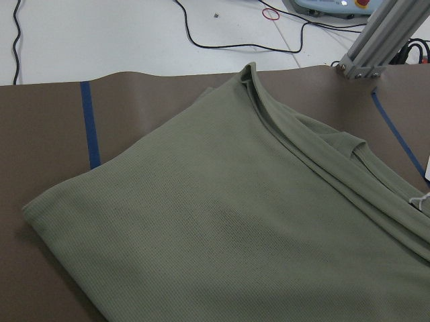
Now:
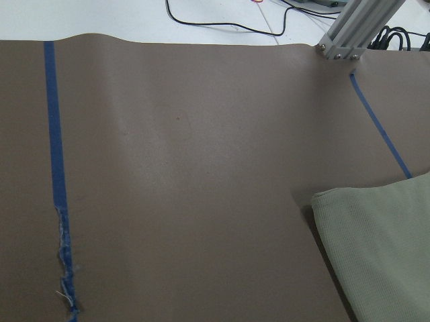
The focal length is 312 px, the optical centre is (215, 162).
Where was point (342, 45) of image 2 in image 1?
[363, 65]
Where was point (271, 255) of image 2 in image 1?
[305, 281]
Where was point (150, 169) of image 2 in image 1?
[185, 201]
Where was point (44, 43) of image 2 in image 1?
[81, 84]
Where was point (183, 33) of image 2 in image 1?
[203, 57]
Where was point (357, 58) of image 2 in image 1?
[378, 75]
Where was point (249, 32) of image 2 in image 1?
[267, 51]
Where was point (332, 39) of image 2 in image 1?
[352, 60]
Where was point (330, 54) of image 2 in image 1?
[351, 73]
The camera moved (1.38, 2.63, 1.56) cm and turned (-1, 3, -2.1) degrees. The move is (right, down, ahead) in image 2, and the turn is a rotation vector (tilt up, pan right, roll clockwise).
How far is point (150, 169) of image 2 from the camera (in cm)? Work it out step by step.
Same point in image 1: (185, 201)
Lens distortion: small
Corrected for the turn = (185, 201) rotated by (1, -3, 2.1) degrees = (167, 194)
Shift in y = 194 - 169 = 25 px
Pixels from centre = 194 - 162 = 32 px
Depth = (focal length * move down - pixels from centre * move ahead) / shift = (312 * 2.63 - 32 * 1.56) / 25 = (820.56 - 49.92) / 25 = 770.64 / 25 = 30.8 cm
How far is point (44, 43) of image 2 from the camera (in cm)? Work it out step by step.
Same point in image 1: (81, 84)
Lens distortion: small
Corrected for the turn = (81, 84) rotated by (1, -3, 2.1) degrees = (64, 71)
Shift in y = 71 - 43 = 28 px
Pixels from centre = 71 - 162 = -91 px
Depth = (focal length * move down - pixels from centre * move ahead) / shift = (312 * 2.63 - (-91) * 1.56) / 28 = (820.56 - (-141.96)) / 28 = 962.52 / 28 = 34.4 cm
